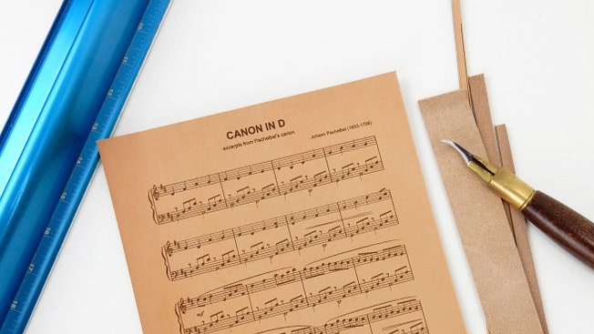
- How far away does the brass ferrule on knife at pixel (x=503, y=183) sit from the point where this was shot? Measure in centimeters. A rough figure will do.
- 64 cm
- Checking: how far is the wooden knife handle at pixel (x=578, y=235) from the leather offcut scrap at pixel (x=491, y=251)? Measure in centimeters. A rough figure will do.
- 6 cm
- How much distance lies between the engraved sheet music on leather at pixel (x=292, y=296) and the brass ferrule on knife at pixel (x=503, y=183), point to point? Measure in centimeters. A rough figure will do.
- 16 cm
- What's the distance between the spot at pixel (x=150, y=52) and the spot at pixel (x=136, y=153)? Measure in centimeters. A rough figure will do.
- 7 cm
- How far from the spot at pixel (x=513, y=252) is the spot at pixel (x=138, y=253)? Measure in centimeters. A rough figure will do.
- 25 cm
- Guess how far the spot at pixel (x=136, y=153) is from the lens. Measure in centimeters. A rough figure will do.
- 65 cm
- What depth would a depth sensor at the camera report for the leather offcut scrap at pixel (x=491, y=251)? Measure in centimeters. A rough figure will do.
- 66 cm
